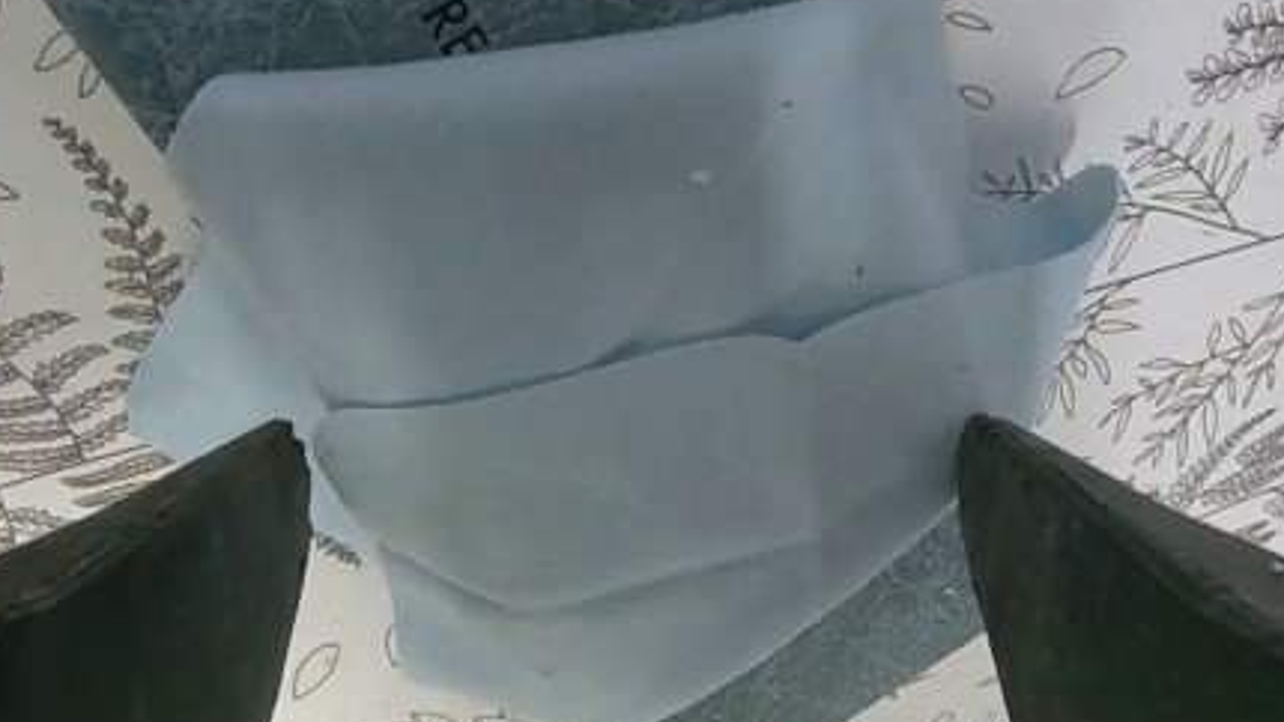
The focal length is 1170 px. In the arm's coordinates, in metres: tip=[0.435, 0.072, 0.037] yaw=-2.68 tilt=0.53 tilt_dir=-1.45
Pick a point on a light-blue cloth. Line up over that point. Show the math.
Light-blue cloth: pixel (634, 326)
Going straight down, the gripper lands at: (628, 454)
Error right in the image ≈ -0.001 m
Error up in the image ≈ 0.023 m
Image right, in the arm's axes = (cos(yaw), sin(yaw)) = (cos(-2.68), sin(-2.68)) = (-0.895, -0.445)
Image up, in the arm's axes = (-sin(yaw), cos(yaw)) = (0.445, -0.895)
Move = error right × image right + error up × image up = -0.001 × (-0.895, -0.445) + 0.023 × (0.445, -0.895) = (0.011, -0.020) m
New position = tip + move = (0.435, 0.072) + (0.011, -0.020) = (0.446, 0.052) m
Distance to move = √(0.011² + (-0.020)²) = 0.023 m
Lined up before the move (within 0.02 m)? 0.023 ≥ 0.02, so no
